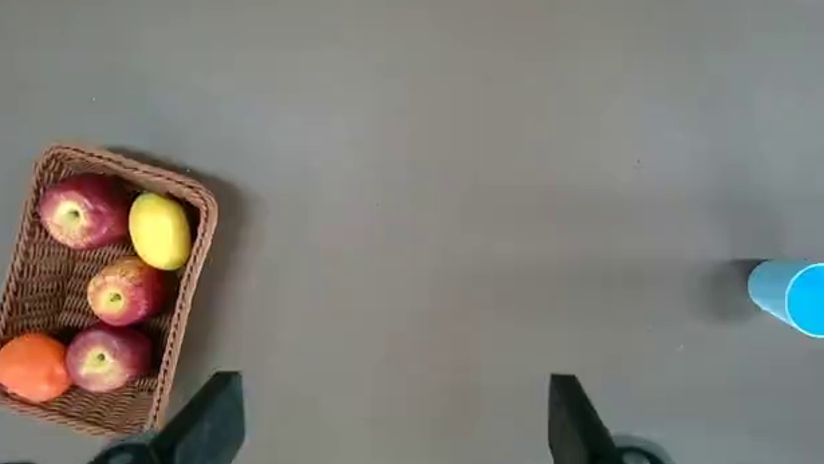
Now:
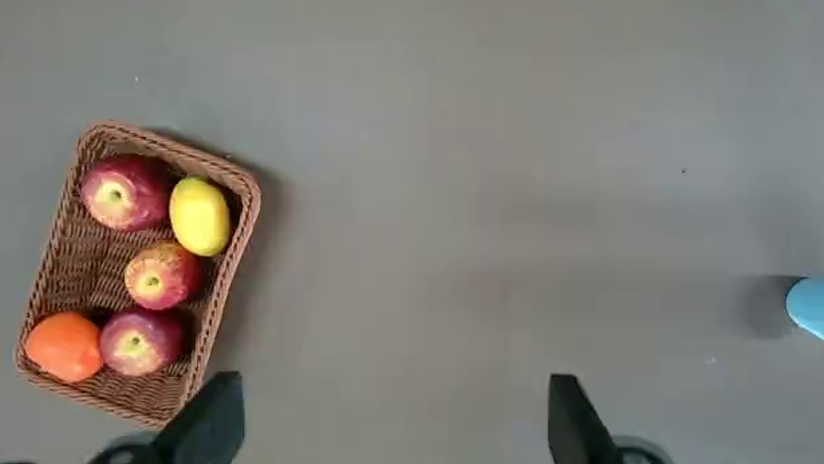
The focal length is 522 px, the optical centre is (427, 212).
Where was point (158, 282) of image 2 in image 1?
[120, 298]
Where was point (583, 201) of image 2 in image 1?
[540, 197]
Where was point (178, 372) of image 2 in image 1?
[150, 386]
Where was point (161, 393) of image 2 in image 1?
[132, 408]
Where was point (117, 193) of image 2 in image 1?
[75, 212]
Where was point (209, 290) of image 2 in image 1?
[172, 303]
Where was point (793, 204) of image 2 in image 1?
[749, 189]
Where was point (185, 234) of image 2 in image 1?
[146, 249]
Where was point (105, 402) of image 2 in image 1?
[75, 420]
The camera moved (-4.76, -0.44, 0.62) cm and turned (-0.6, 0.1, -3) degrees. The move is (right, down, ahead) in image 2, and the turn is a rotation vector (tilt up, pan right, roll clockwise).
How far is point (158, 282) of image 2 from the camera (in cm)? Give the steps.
Same point in image 1: (120, 298)
Lens distortion: small
Without the rotation = (120, 298) rotated by (0.6, -0.1, 3) degrees = (115, 276)
Parallax in x = 115 - 158 = -43 px
Pixels from centre = 115 - 427 = -312 px
Depth = (focal length · move right - pixels from centre · move ahead) / parallax = (522 · (-4.76) - (-312) · 0.62) / (-43) = (-2484.72 - (-193.44)) / (-43) = -2291.28 / (-43) = 53.3 cm
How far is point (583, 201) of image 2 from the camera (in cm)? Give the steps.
Same point in image 1: (540, 197)
Lens distortion: small
Without the rotation = (540, 197) rotated by (0.6, -0.1, 3) degrees = (540, 197)
Parallax in x = 540 - 583 = -43 px
Pixels from centre = 540 - 427 = 113 px
Depth = (focal length · move right - pixels from centre · move ahead) / parallax = (522 · (-4.76) - 113 · 0.62) / (-43) = (-2484.72 - 70.06) / (-43) = -2554.78 / (-43) = 59.4 cm
